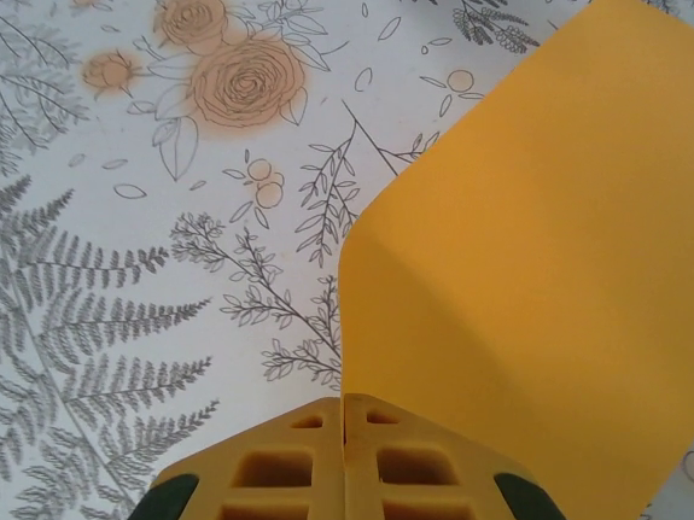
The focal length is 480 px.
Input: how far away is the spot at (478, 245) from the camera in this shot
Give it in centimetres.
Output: 13.7
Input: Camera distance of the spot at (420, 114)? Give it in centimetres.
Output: 16.2
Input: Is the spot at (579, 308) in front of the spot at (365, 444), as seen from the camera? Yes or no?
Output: No
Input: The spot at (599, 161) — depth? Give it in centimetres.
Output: 14.1
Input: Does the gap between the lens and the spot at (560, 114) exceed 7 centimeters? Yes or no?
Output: Yes
